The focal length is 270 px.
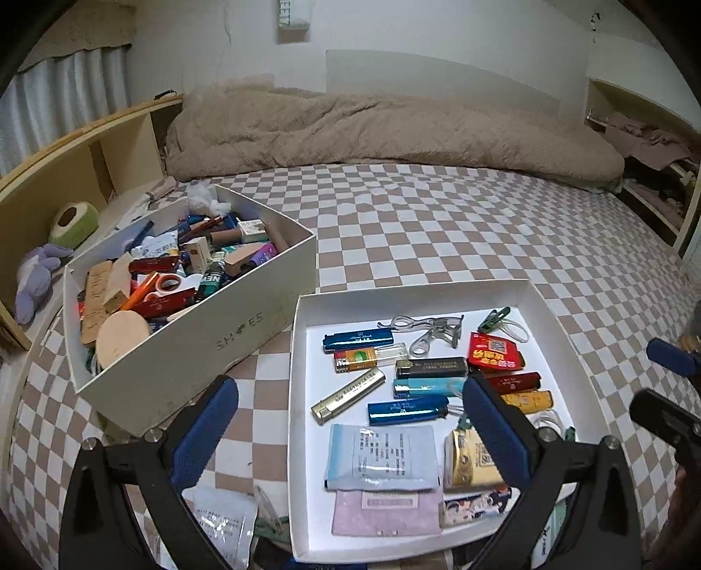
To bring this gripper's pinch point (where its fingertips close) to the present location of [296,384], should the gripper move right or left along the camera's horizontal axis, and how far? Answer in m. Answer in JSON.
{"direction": "left", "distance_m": 0.048}

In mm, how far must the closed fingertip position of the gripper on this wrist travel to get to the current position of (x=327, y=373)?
164

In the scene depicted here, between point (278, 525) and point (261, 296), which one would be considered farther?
point (261, 296)

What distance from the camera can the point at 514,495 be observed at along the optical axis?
162 millimetres

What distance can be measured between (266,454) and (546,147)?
1.157 m

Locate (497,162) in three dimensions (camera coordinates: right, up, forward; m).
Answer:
(0.504, 0.467, 0.721)

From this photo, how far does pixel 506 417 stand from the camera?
73 mm

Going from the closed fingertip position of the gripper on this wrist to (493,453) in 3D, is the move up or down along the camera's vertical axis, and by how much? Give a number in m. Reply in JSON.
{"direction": "down", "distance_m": 0.020}

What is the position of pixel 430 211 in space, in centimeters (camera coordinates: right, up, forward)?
(17.4, 19.0, 53.2)

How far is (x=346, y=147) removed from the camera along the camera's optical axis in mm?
727

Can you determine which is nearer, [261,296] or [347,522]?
[347,522]

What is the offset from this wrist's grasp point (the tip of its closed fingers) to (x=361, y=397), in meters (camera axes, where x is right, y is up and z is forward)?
(0.014, -0.063, 0.130)

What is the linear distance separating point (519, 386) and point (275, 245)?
33.7cm

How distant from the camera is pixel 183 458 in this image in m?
0.061

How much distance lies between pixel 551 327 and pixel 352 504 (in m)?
0.302

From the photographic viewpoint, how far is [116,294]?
8.45 inches

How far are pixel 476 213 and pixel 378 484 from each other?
0.562m

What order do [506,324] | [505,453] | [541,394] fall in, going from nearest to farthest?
[505,453]
[541,394]
[506,324]

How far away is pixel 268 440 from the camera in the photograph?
0.229 m

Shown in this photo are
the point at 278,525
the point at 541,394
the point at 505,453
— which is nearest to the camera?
the point at 505,453

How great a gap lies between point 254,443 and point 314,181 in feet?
2.069

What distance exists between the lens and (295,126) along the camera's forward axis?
2.285 ft

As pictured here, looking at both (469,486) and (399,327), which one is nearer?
(469,486)

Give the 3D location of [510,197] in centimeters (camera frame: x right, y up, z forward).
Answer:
(45.3, 28.6, 61.4)

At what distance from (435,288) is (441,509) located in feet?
0.797

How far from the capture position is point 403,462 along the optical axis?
7.79 inches

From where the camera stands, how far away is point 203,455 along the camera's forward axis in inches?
2.83
